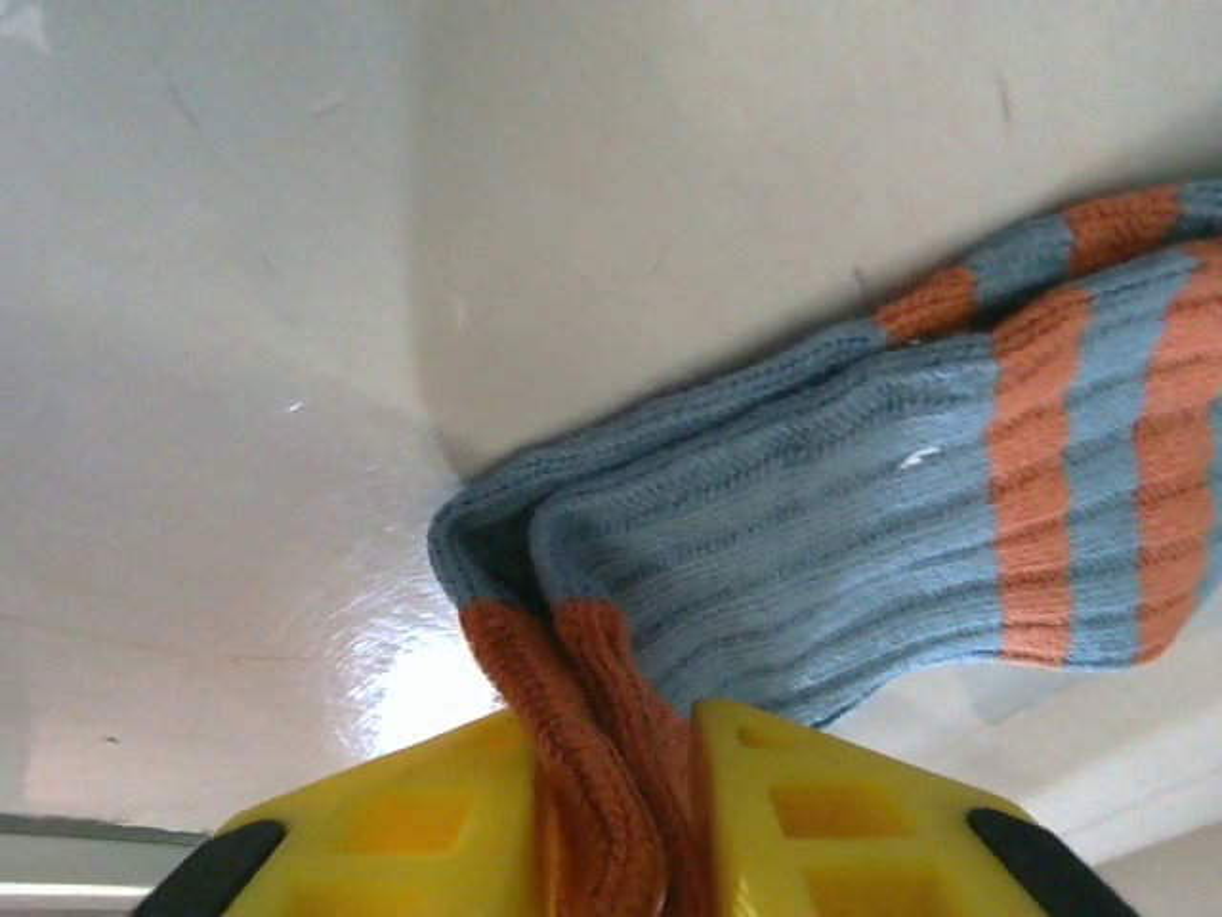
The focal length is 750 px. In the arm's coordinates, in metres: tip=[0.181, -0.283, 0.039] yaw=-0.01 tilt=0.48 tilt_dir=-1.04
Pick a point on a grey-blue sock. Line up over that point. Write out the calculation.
Grey-blue sock: pixel (860, 497)
Going straight down, the gripper lands at: (604, 665)
Gap right in the image ~ 0.035 m
Gap up in the image ~ 0.019 m
Image right, in the arm's axes = (cos(yaw), sin(yaw)) = (cos(-0.01), sin(-0.01)) = (1.000, -0.010)
Image up, in the arm's axes = (-sin(yaw), cos(yaw)) = (0.010, 1.000)
Move = gap right * image right + gap up * image up = 0.035 * (1.000, -0.010) + 0.019 * (0.010, 1.000) = (0.035, 0.019) m
New position = tip + move = (0.181, -0.283) + (0.035, 0.019) = (0.216, -0.264) m
Distance to move = sqrt(0.035**2 + 0.019**2) = 0.040 m
Lined up before moving (within 0.02 m)? 0.040 >= 0.02, so no
